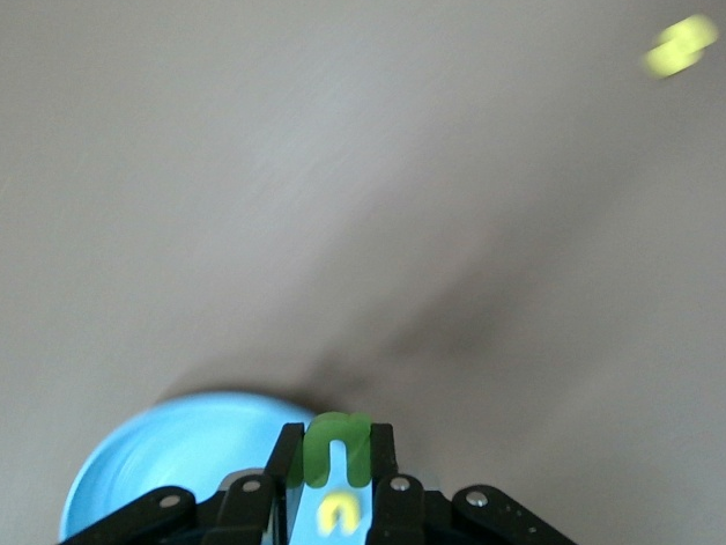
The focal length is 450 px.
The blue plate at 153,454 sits 27.1 cm from the camera.
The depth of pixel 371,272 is 25.8 cm.
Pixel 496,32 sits 23.7 cm from the camera.
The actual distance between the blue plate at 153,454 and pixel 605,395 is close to 27.7 cm.
